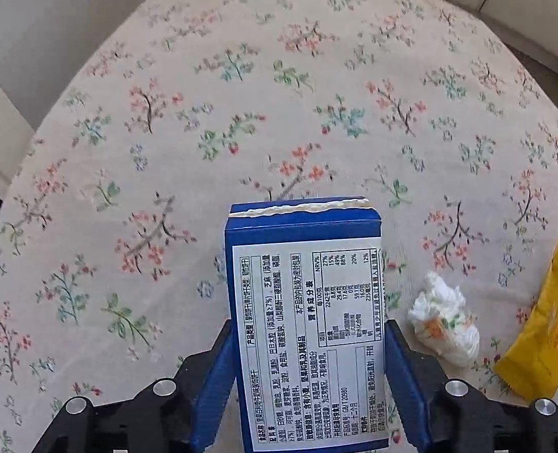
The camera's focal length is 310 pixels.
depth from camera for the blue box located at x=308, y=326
around 10.4 cm
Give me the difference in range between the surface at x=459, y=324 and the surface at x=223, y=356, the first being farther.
around 4.0 cm
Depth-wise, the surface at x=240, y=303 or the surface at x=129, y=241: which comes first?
the surface at x=240, y=303
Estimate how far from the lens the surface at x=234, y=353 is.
around 10.2 cm
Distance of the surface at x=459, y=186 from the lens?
around 17.3 cm
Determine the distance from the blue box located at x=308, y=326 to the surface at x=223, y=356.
around 3.1 cm
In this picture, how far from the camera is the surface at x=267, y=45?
around 21.1 cm
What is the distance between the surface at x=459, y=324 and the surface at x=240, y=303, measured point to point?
around 11.0 cm
